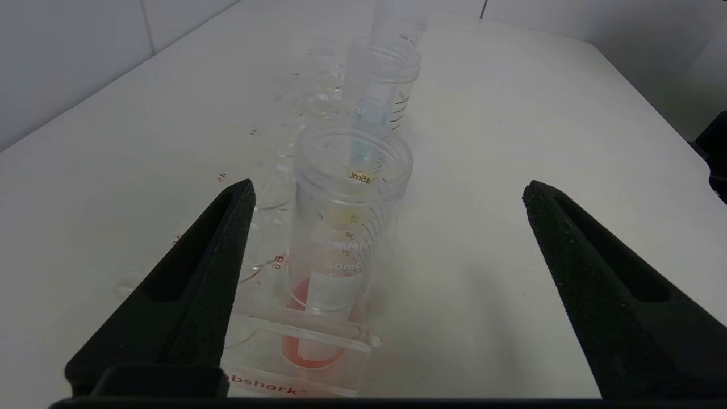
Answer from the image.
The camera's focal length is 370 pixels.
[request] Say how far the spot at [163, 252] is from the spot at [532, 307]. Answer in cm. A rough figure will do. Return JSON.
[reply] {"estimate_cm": 22}
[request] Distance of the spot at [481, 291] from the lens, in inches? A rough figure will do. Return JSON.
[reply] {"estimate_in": 9}
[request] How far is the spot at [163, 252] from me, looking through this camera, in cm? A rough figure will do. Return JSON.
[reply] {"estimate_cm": 21}
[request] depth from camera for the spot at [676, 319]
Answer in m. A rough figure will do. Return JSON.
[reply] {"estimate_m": 0.07}
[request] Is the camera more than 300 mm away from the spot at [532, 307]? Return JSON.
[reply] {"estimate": false}
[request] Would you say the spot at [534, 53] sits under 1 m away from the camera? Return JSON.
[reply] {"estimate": true}
